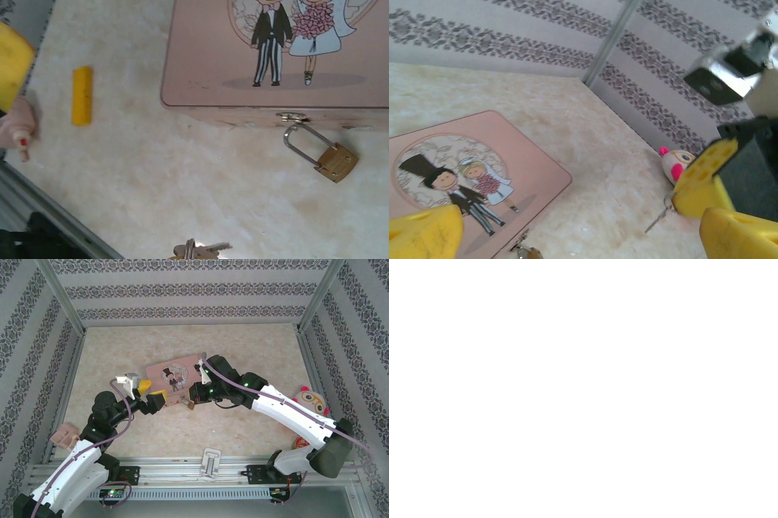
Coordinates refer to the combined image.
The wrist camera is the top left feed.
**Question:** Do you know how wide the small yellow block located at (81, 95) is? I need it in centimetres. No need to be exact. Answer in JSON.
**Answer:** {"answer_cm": 3}

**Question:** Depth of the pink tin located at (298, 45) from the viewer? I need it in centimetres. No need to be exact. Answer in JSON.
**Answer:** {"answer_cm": 22}

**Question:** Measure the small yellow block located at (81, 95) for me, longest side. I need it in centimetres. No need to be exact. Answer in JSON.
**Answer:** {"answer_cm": 9}

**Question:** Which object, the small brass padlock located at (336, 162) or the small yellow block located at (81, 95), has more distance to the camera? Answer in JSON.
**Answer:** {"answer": "small yellow block"}

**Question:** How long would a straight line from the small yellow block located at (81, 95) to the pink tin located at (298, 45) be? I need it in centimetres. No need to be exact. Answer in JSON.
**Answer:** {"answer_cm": 34}

